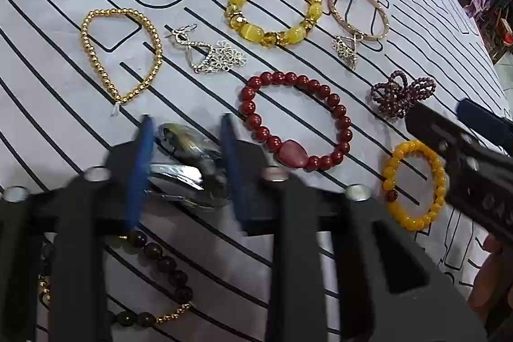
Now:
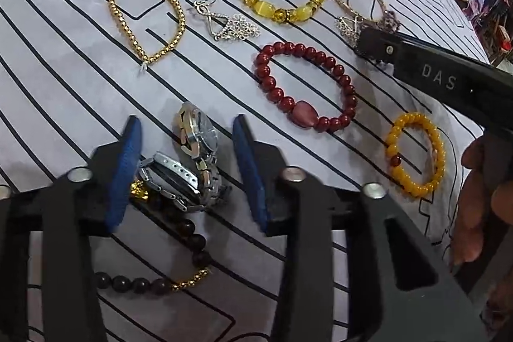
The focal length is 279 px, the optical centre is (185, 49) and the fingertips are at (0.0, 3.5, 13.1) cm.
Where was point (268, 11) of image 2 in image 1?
[256, 35]
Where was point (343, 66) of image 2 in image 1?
[338, 95]
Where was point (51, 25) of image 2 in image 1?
[23, 59]
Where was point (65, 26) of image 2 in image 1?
[37, 60]
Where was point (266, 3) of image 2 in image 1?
[254, 26]
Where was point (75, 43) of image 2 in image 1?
[46, 80]
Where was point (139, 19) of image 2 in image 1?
[113, 51]
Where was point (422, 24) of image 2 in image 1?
[426, 35]
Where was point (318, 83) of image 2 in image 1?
[310, 116]
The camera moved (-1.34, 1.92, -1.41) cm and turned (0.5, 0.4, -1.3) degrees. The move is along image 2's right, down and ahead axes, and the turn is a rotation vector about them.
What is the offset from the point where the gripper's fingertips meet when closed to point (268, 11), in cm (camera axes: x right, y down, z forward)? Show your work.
Match in image 1: (256, 35)
Lens distortion: small
With the camera's turn undone = (256, 35) rotated by (-0.5, -0.4, 1.3) degrees = (254, 39)
Parallax in y = 39 - 11 = 28 px
Pixels from centre = 39 - 49 = -10 px
Depth = (focal length · move down - pixels from centre · move ahead) / parallax = (279 · 1.92 - (-10) · (-1.41)) / 28 = (535.68 - 14.1) / 28 = 521.58 / 28 = 18.6 cm
Right of the camera ≈ 5.8 cm
Down from the camera ≈ -2.6 cm
From the fingertips = (right, down, depth) - fingertips = (5.8, -2.6, 18.6) - (0.0, 3.5, 13.1) = (5.8, -6.1, 5.5) cm
Would closing now pinch that exact spot? no
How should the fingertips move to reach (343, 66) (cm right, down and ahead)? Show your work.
Match in image 1: (338, 95)
Lens distortion: too large to triangulate
Depth ≈ 15.7 cm
Right of the camera ≈ 10.1 cm
Down from the camera ≈ 1.1 cm
From the fingertips = (right, down, depth) - fingertips = (10.1, 1.1, 15.7) - (0.0, 3.5, 13.1) = (10.1, -2.4, 2.6) cm
Would closing now pinch that exact spot? no
